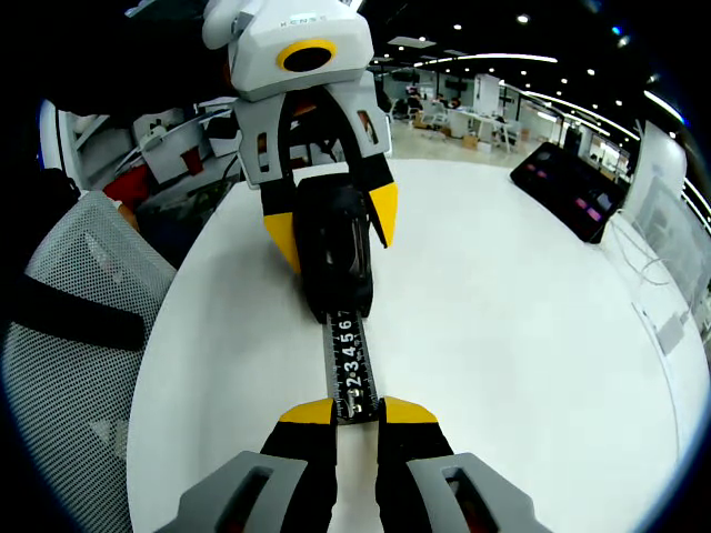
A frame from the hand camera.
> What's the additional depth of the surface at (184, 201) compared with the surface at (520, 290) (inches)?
42.9
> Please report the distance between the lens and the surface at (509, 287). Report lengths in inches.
7.1
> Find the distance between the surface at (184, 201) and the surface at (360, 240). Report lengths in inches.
68.7
